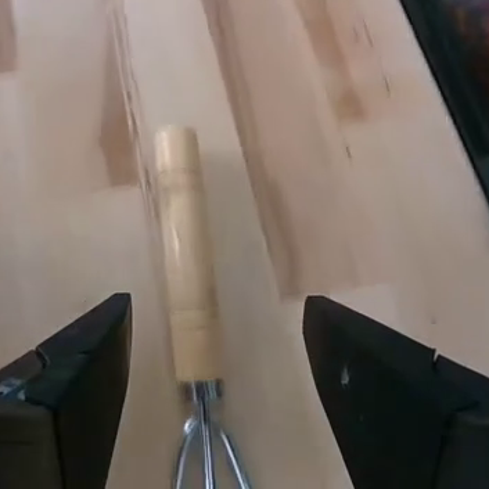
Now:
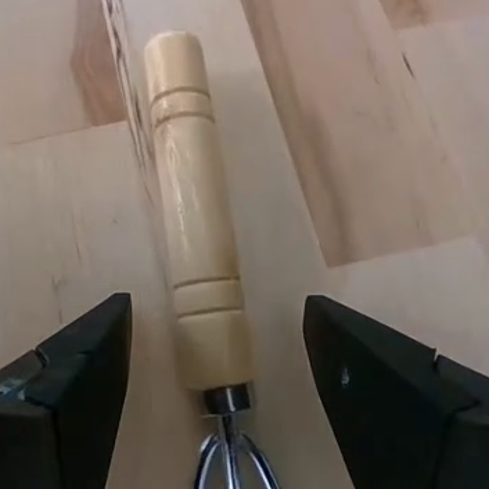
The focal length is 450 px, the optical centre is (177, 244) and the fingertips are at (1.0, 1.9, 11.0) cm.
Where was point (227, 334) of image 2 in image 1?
[208, 340]
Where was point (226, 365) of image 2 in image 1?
[206, 365]
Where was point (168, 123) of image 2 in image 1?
[170, 192]
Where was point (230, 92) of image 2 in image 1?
[217, 166]
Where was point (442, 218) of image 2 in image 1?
[365, 268]
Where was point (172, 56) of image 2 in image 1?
[175, 144]
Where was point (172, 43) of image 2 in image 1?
[176, 135]
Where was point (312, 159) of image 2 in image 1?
[274, 219]
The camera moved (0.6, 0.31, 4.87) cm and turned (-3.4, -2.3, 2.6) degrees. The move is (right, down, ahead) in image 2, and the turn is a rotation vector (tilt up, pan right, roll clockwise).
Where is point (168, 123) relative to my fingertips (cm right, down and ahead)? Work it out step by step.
Same point in image 1: (170, 192)
Lens distortion: small
With the camera's turn undone = (170, 192) rotated by (3.4, 2.3, -2.6) degrees = (185, 165)
Parallax in y = 165 − 123 = 42 px
Pixels from centre = 165 − 244 = -79 px
Depth = (focal length × move down − pixels from centre × move ahead) / parallax = (450 × 0.31 − (-79) × 4.87) / 42 = (139.5 − (-384.73)) / 42 = 524.23 / 42 = 12.5 cm
Right of the camera = (x − centre x) × depth / focal length = (168 − 177) × 12.5 / 450 = -0.2 cm
Down from the camera = (y − centre y) × depth / focal length = (123 − 244) × 12.5 / 450 = -3.4 cm
Offset = (right, down, depth) − fingertips = (-0.2, -3.4, 12.5) − (1.0, 1.9, 11.0) = (-1.2, -5.3, 1.5) cm
Is that point where the fingertips would close? no
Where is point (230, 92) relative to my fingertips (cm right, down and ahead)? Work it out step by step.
Same point in image 1: (217, 166)
Lens distortion: small
With the camera's turn undone = (217, 166) rotated by (3.4, 2.3, -2.6) degrees = (232, 136)
Parallax in y = 136 − 92 = 44 px
Pixels from centre = 136 − 244 = -108 px
Depth = (focal length × move down − pixels from centre × move ahead) / parallax = (450 × 0.31 − (-108) × 4.87) / 44 = (139.5 − (-525.96)) / 44 = 665.46 / 44 = 15.1 cm
Right of the camera = (x − centre x) × depth / focal length = (230 − 177) × 15.1 / 450 = 1.8 cm
Down from the camera = (y − centre y) × depth / focal length = (92 − 244) × 15.1 / 450 = -5.1 cm
Offset = (right, down, depth) − fingertips = (1.8, -5.1, 15.1) − (1.0, 1.9, 11.0) = (0.8, -7.0, 4.1) cm
Is that point where the fingertips would close? no
